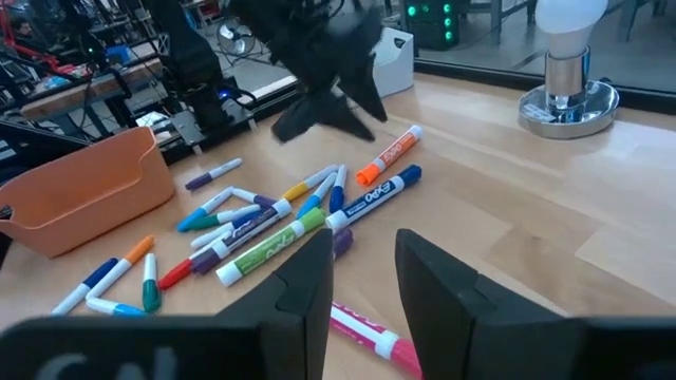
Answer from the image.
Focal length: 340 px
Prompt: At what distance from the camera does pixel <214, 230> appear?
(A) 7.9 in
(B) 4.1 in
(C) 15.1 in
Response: C

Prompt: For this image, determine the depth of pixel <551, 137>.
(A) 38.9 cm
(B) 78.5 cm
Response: A

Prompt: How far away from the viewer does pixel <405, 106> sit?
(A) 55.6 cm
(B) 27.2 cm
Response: A

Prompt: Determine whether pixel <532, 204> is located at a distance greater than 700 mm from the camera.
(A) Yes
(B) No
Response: B

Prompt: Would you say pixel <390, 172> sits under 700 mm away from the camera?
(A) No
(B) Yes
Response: B

